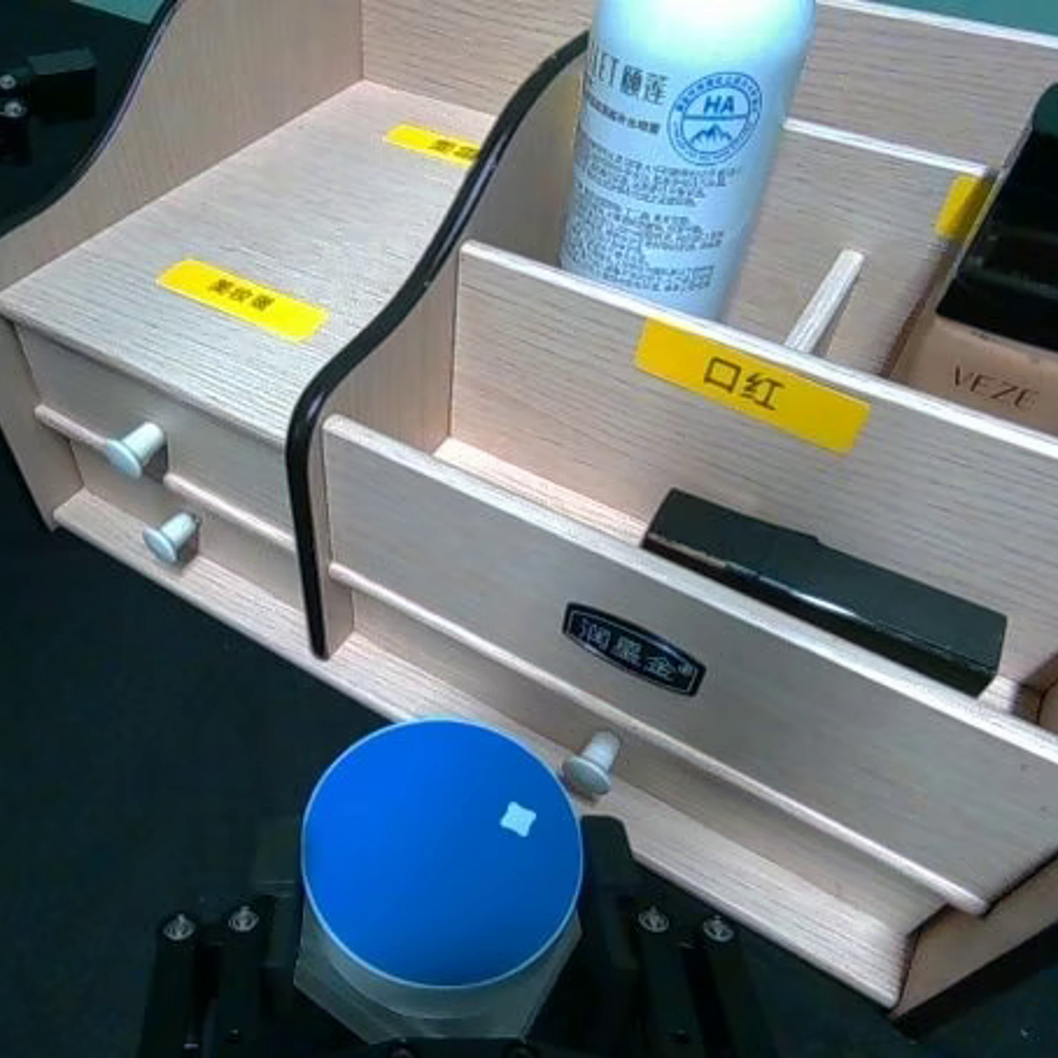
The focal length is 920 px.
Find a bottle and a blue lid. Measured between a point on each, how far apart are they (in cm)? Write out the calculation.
Bottle: at (688, 82), depth ≈ 17.7 cm
Blue lid: at (439, 828), depth ≈ 15.8 cm
Offset in the image plane ≈ 14.8 cm
Depth offset = 17.7 - 15.8 = 1.9 cm
Straight-line distance = √(offset in the image plane² + depth offset²) = √(14.8² + 1.9²) = 14.9 cm
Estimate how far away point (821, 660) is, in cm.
16.0
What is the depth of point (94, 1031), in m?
0.20
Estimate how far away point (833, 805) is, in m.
0.18
